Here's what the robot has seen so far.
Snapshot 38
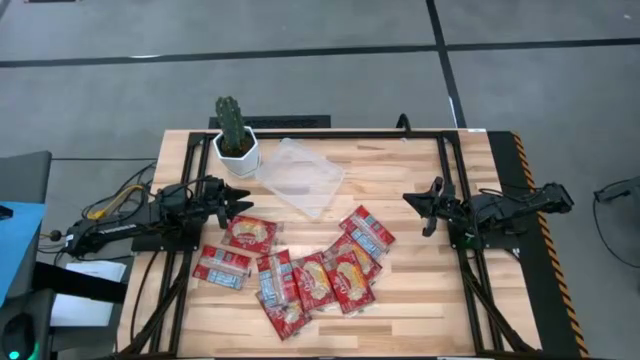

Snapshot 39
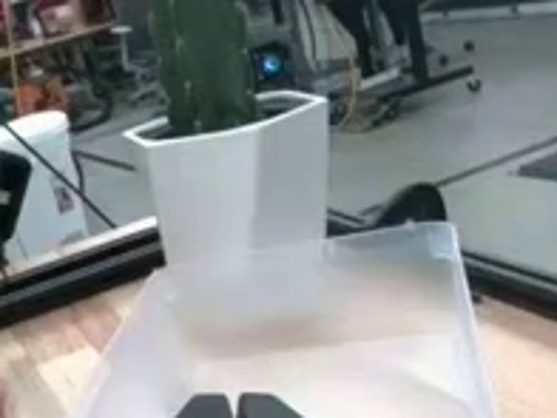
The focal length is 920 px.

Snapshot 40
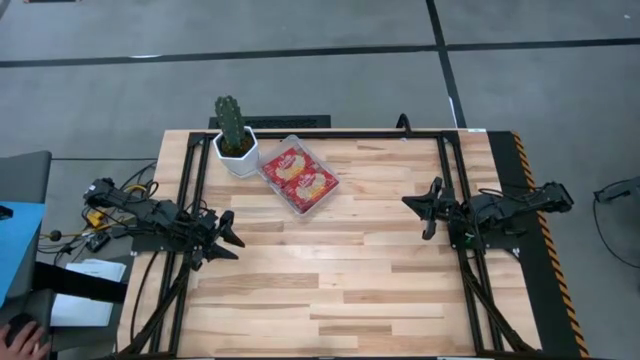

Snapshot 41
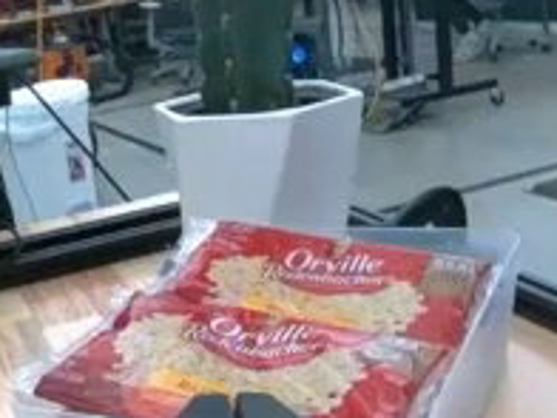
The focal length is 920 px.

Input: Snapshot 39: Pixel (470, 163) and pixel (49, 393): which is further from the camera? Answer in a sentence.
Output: Pixel (470, 163) is more distant.
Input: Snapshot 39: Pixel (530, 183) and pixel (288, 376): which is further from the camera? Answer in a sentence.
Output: It's pixel (530, 183).
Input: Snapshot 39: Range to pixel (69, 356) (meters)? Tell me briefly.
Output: Maybe 0.7 m.
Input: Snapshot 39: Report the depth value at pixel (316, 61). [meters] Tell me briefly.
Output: 5.2 m.
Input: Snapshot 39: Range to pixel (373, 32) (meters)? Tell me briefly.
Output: 5.1 m.
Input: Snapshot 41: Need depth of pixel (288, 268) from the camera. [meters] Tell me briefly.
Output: Roughly 0.5 m from the viewpoint.
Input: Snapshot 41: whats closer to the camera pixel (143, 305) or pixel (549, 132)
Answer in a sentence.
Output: It's pixel (143, 305).
